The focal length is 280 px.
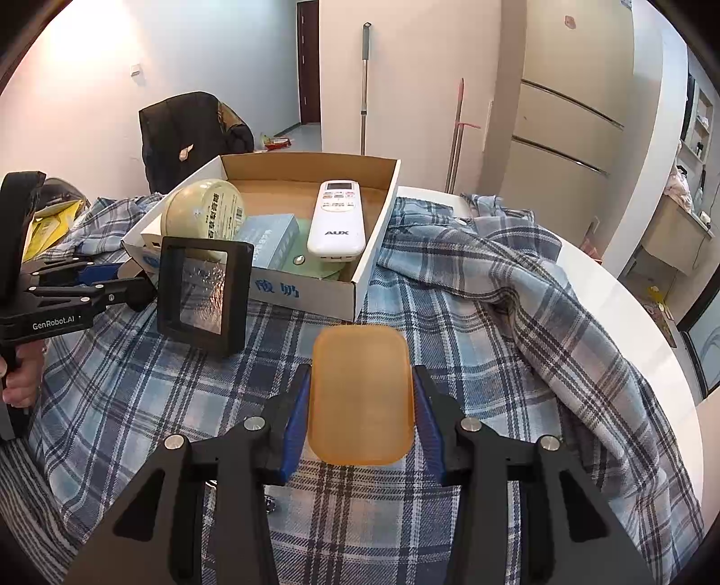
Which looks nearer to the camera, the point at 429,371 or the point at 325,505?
the point at 325,505

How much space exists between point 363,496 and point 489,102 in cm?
162.1

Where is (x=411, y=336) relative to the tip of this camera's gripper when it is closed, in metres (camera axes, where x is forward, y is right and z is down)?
(0.047, 0.033, -0.013)

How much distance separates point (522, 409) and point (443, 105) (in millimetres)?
1519

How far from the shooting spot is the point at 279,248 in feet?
0.65

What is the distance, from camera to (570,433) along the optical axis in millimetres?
119

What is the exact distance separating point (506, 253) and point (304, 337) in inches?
6.21

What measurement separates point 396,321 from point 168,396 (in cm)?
16.1

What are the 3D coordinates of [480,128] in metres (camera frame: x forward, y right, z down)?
(1.162, 0.650, -0.916)

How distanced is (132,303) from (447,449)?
23.9 centimetres

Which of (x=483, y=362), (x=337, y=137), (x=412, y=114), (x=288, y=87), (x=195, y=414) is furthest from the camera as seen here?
(x=288, y=87)

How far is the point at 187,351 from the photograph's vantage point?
163 mm

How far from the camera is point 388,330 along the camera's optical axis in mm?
118

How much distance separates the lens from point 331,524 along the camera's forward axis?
99 mm

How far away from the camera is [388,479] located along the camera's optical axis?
0.381 ft

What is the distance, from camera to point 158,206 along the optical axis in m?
0.23

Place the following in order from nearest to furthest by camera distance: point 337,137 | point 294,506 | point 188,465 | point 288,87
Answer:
point 188,465 < point 294,506 < point 337,137 < point 288,87

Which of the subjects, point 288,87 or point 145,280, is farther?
point 288,87

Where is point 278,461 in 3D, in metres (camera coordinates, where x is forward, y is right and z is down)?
(0.063, -0.022, 0.043)

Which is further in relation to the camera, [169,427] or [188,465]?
[169,427]

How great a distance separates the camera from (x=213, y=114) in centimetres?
100.3

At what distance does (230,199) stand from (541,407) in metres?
0.27

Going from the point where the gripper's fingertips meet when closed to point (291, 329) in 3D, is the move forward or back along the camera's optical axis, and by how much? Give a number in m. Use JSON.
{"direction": "forward", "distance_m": 0.050}

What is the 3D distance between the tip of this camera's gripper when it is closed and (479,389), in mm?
76

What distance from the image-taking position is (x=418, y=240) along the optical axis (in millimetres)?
220

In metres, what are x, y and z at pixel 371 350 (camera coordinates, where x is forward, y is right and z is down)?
(0.113, 0.005, 0.021)

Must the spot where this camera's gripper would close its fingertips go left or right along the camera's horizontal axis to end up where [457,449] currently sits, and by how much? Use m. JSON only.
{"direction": "right", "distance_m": 0.027}
